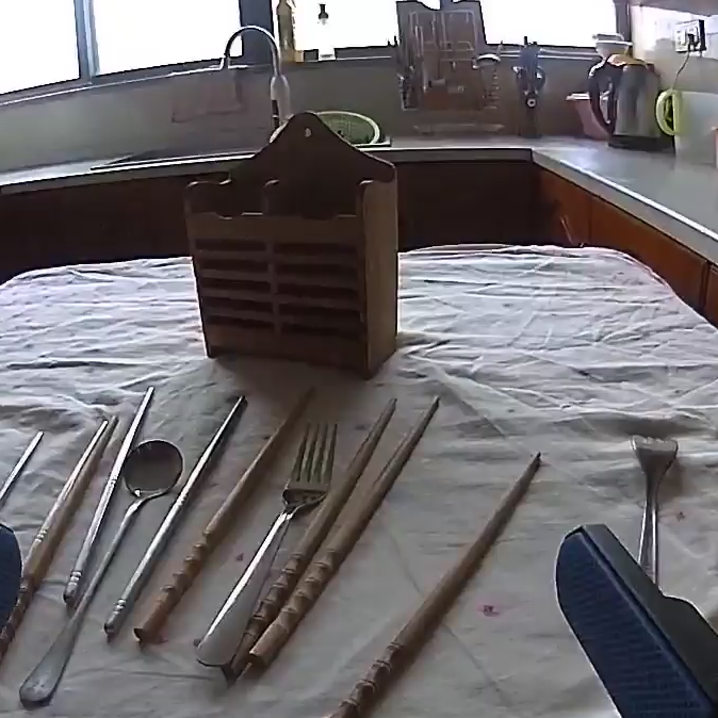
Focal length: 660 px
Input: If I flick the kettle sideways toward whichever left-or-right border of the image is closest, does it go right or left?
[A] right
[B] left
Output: [A]
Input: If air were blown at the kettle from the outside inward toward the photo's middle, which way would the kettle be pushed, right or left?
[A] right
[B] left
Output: [B]
